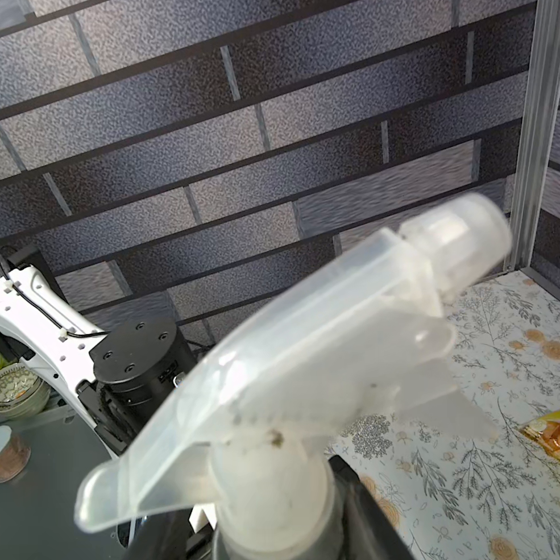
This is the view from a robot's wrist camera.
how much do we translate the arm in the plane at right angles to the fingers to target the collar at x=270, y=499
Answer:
0.1 in right; 0.7 in up
